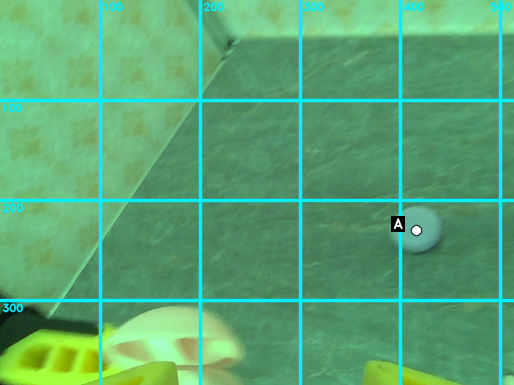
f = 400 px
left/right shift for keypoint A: right by 15 centimeters
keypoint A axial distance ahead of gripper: 29 centimeters
